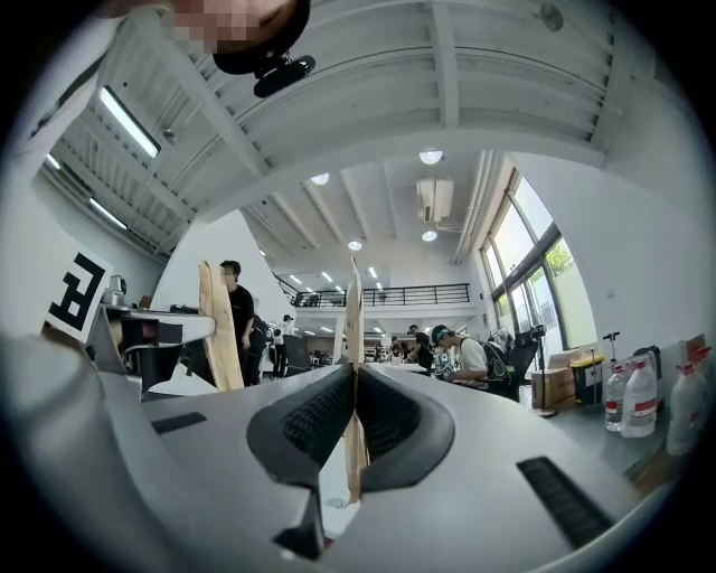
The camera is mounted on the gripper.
**How far does the camera sit from the spot at (297,165)? No need to be exact. Say it as you would aloud.**
One hundred thirty-six centimetres.

**How far away from the viewer does the spot at (446,310) sit? No need to be exact. Say it as you would aloud.**
Five hundred forty-nine centimetres.

**Depth to the spot at (478,287), please. No need to be exact. Say it as you would aloud.**
Four hundred ninety-nine centimetres.

**Now determine: the spot at (218,234) or the spot at (486,285), which is farther from the camera?**
The spot at (486,285).

